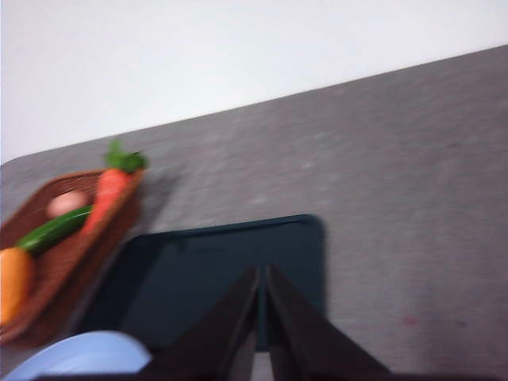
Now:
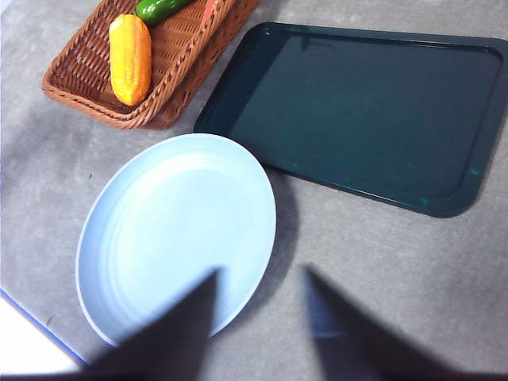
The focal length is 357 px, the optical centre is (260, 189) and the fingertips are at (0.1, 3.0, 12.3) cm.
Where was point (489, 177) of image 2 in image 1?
[331, 305]
